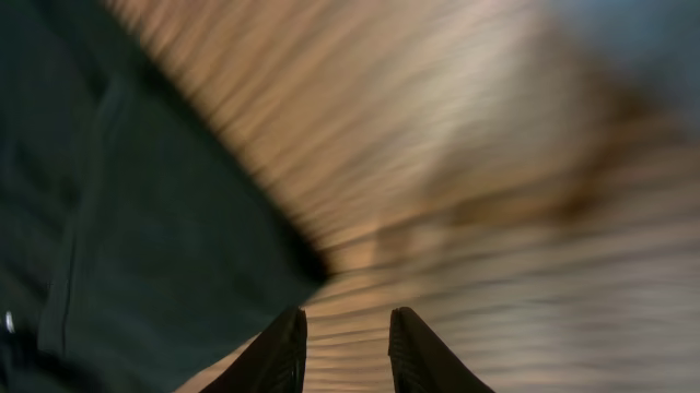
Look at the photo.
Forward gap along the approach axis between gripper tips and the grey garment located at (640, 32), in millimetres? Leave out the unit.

10

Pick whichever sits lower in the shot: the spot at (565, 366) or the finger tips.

the spot at (565, 366)

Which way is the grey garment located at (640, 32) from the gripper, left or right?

right

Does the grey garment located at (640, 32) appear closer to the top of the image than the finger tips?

yes

